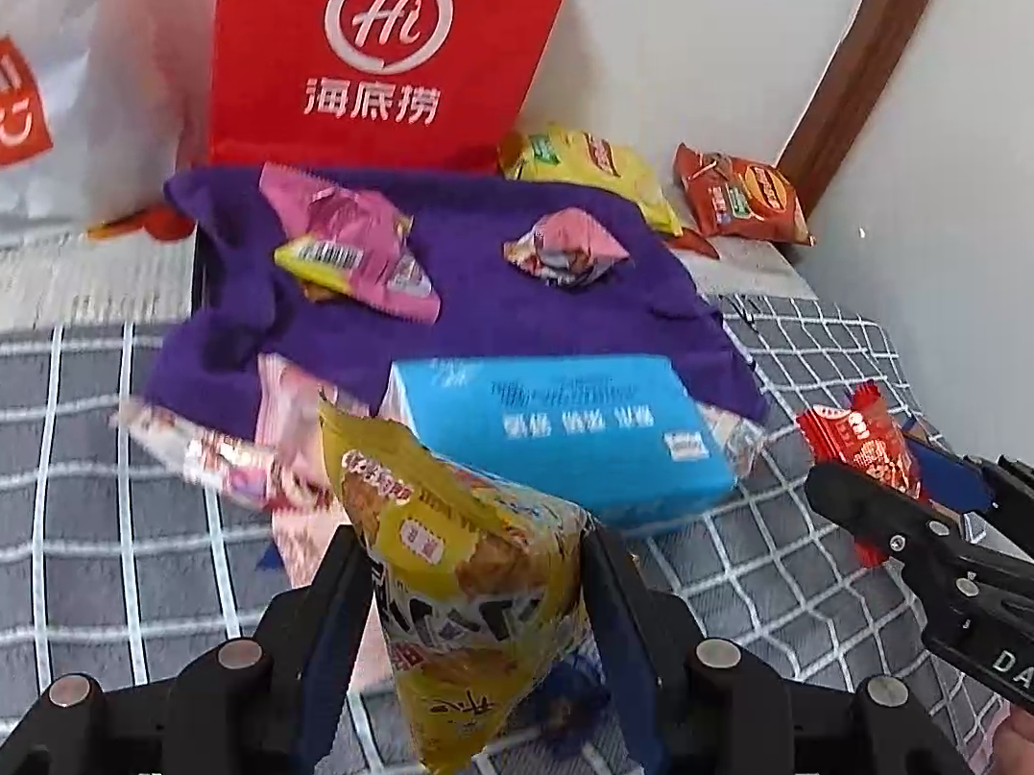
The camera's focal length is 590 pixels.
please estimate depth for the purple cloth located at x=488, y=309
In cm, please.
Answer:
38.2 centimeters or so.
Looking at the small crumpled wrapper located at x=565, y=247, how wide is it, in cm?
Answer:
Maybe 6.4 centimeters.
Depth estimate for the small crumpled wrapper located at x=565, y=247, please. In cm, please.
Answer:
It's 38.3 centimeters away.
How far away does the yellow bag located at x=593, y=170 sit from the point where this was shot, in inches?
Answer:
Estimated at 19.9 inches.
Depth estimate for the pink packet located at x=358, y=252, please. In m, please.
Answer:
Its depth is about 0.315 meters.
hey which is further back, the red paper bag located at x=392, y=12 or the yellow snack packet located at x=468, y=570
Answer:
The red paper bag, by depth.
